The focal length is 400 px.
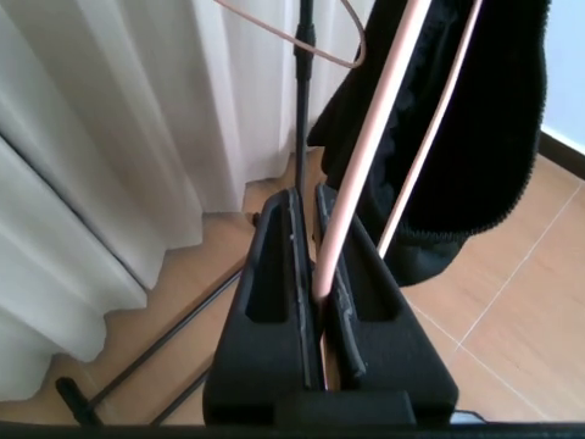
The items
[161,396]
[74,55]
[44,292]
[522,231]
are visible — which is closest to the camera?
[74,55]

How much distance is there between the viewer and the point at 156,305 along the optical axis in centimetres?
123.0

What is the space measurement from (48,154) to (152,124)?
23.1cm

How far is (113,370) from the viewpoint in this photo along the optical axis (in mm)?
1124

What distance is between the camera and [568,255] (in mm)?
1338

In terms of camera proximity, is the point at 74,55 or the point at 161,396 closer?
the point at 74,55

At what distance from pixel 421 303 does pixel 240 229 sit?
63.9 cm

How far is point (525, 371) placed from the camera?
3.748 ft

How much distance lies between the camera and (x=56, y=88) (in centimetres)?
64.3

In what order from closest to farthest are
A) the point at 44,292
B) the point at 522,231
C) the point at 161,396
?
1. the point at 44,292
2. the point at 161,396
3. the point at 522,231

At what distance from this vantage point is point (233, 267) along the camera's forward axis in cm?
129.1

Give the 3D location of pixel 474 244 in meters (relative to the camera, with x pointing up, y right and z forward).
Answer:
(-0.085, 0.616, 1.364)

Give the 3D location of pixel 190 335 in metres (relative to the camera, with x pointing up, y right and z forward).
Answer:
(-0.353, -0.309, 1.182)

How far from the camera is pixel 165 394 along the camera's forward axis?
1.095 meters

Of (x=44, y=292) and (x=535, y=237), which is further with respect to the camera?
(x=535, y=237)

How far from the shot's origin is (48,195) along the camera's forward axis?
28.11 inches

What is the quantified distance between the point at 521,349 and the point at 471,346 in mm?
142

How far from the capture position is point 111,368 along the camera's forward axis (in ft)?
3.695

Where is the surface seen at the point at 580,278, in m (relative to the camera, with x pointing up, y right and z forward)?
(-0.189, 0.922, 1.294)

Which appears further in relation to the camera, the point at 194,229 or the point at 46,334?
the point at 194,229

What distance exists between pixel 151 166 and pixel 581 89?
1.384 m

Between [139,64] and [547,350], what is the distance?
4.291 feet

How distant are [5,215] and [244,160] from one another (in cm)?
67.0
